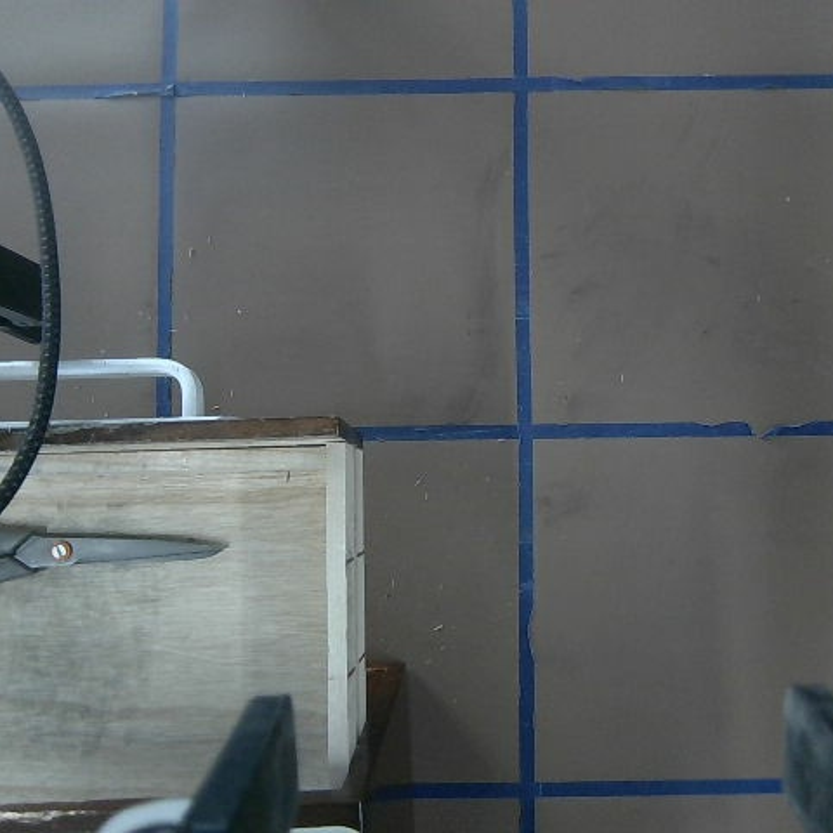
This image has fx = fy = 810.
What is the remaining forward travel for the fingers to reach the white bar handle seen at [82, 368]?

9.6 in.

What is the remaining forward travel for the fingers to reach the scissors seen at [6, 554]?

9.7 in.

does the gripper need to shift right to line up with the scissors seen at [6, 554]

No.

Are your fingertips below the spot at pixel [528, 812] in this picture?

No.

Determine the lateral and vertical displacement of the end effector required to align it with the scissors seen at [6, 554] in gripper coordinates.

10.0 in left, 1.5 in down.

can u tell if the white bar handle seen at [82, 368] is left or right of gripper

Left.

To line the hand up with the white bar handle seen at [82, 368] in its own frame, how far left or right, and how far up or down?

8.2 in left, 2.3 in up.

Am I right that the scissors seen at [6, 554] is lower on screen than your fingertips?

No.

